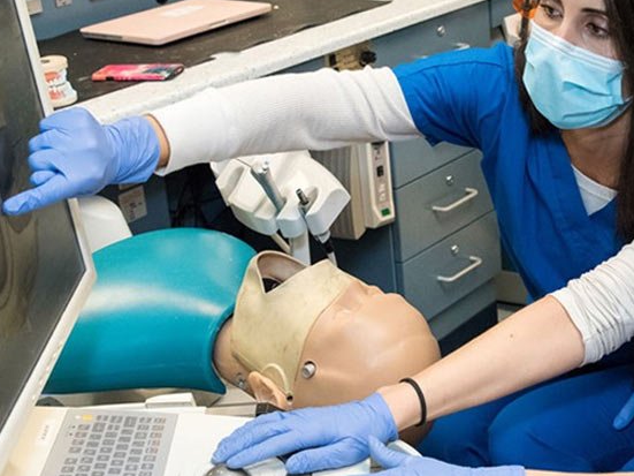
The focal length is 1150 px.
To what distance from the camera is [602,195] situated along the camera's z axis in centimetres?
150

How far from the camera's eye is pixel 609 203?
4.90 ft

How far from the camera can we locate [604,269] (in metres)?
1.32

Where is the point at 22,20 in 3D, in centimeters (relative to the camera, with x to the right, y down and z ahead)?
(-26, -20, 107)

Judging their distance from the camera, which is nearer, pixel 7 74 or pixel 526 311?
pixel 7 74

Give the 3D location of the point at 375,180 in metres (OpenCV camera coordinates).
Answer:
(0.11, -0.11, 2.25)

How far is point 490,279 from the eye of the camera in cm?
269

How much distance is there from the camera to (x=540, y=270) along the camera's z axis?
1586 millimetres

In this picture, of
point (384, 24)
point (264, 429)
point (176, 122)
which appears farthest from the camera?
point (384, 24)

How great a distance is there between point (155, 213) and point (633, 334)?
3.60ft

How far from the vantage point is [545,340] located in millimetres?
1300

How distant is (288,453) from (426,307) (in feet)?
4.88

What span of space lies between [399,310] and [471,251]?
1.30 metres

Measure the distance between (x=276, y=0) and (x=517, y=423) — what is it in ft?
4.37

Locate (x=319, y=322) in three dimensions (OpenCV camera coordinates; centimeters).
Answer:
(0, 9, 126)

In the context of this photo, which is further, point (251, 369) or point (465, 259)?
point (465, 259)

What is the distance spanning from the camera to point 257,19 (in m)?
2.37

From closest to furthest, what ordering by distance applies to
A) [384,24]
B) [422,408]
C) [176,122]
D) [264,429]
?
[264,429]
[422,408]
[176,122]
[384,24]

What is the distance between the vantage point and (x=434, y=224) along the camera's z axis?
246 cm

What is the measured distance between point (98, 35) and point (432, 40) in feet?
2.18

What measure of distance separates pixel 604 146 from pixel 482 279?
3.73 ft

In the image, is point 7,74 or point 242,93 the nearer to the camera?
point 7,74

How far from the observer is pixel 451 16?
7.88ft
